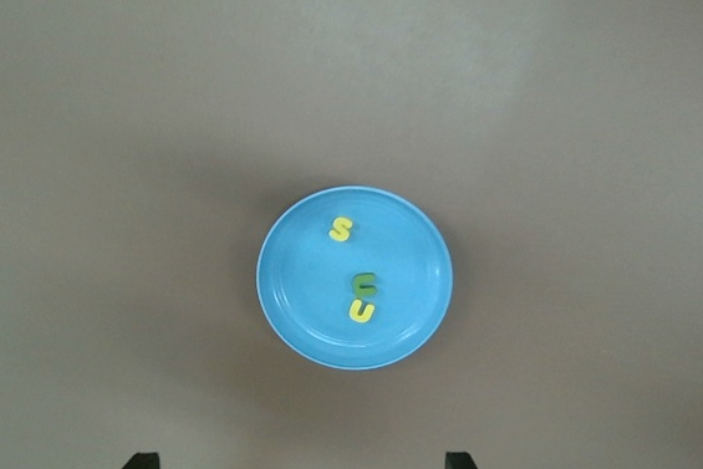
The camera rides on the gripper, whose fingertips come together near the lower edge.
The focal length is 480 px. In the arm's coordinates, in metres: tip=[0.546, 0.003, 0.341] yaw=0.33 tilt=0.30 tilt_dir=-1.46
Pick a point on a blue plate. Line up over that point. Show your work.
Blue plate: at (315, 300)
Going straight down, the gripper lands at: (347, 213)
Error right in the picture ~ -0.034 m
Error up in the picture ~ -0.094 m
Picture right, in the arm's axes = (cos(yaw), sin(yaw)) = (cos(0.33), sin(0.33)) = (0.946, 0.324)
Picture up, in the arm's axes = (-sin(yaw), cos(yaw)) = (-0.324, 0.946)
Move = error right * picture right + error up * picture up = -0.034 * (0.946, 0.324) + (-0.094) * (-0.324, 0.946) = (-0.002, -0.100) m
New position = tip + move = (0.546, 0.003) + (-0.002, -0.100) = (0.544, -0.097) m
Length of the move = sqrt((-0.002)**2 + (-0.100)**2) = 0.100 m
Lined up already (within 0.02 m)? 0.100 >= 0.02, so no
